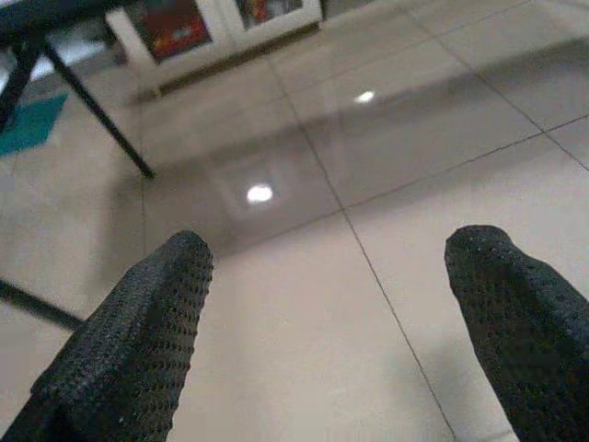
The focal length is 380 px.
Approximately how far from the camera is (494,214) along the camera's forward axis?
2.706 feet

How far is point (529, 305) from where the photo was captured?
66 mm

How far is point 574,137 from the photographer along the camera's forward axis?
2.880 feet

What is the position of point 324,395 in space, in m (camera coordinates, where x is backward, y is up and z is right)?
(-0.712, -0.331, 0.054)

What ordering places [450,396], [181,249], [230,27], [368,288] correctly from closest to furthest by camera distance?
[181,249] → [450,396] → [368,288] → [230,27]

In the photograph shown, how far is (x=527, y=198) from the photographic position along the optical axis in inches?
32.55

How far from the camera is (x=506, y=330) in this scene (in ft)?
0.24

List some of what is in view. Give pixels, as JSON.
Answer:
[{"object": "white cabinet", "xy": [212, 27]}]

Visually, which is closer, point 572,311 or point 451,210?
point 572,311

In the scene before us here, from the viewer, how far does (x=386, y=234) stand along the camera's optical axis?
2.823ft

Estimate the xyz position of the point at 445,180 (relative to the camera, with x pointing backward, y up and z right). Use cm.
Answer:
(-90.1, 10.4, 36.3)

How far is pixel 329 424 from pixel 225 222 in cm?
54.2

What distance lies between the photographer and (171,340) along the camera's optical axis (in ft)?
0.24

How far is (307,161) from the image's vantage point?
103.8cm

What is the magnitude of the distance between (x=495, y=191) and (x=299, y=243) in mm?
471

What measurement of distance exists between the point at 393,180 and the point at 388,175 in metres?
0.02

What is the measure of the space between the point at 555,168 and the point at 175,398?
1005mm

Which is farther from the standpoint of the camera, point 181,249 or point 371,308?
point 371,308
